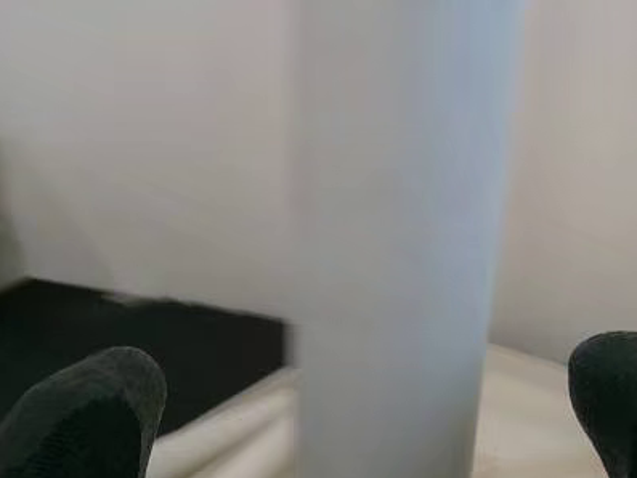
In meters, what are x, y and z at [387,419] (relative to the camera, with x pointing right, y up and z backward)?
(0.009, -0.024, -0.087)

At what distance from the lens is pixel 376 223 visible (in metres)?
0.082

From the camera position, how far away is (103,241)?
0.823 metres

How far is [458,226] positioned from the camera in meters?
0.083

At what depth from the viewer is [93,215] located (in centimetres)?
81.5

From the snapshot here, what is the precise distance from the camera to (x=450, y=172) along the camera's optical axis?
0.263 ft

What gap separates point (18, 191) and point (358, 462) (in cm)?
84.6

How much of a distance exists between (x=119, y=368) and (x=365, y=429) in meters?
0.034

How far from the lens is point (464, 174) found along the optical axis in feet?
0.265

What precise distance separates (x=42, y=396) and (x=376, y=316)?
0.042 meters

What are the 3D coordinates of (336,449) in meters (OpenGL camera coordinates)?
(0.002, -0.030, -0.091)

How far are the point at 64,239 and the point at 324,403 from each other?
32.11 inches

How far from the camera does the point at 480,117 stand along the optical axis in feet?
0.259

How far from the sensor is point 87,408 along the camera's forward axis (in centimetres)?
7.6

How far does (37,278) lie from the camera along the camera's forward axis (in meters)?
0.873

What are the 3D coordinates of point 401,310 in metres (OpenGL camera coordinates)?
(0.011, -0.009, -0.085)
